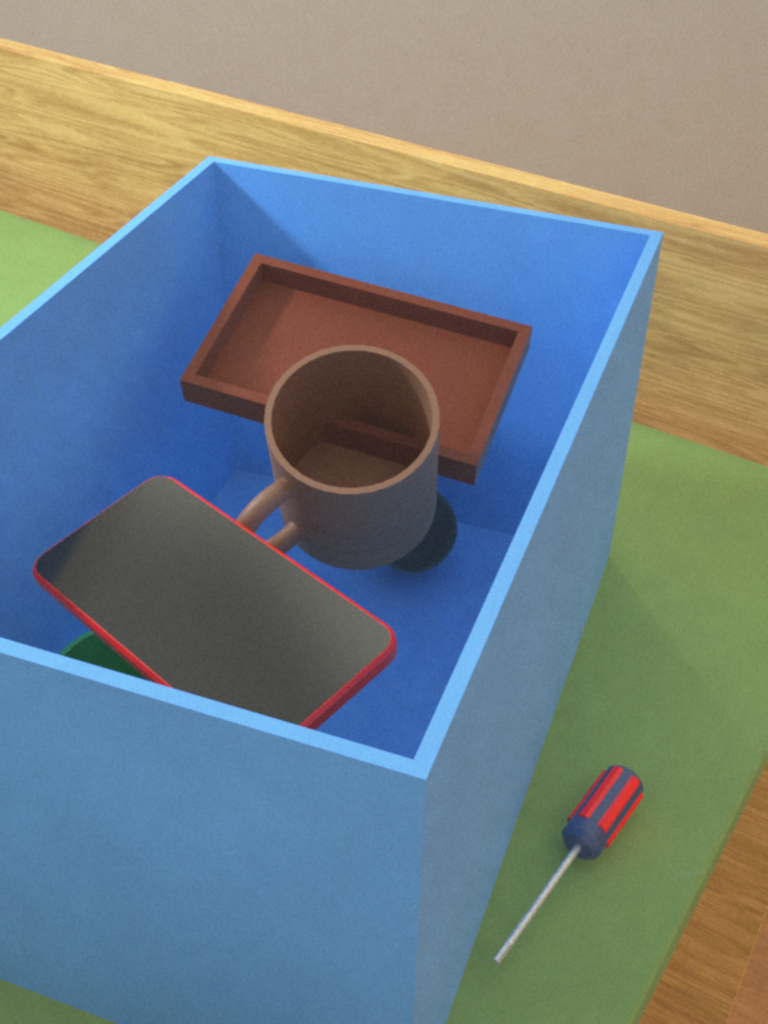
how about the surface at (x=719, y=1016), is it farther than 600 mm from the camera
yes
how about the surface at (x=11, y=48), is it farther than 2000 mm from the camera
no
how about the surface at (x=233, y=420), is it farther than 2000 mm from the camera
no
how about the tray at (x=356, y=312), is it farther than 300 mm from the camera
yes
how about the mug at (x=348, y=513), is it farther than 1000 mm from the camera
no
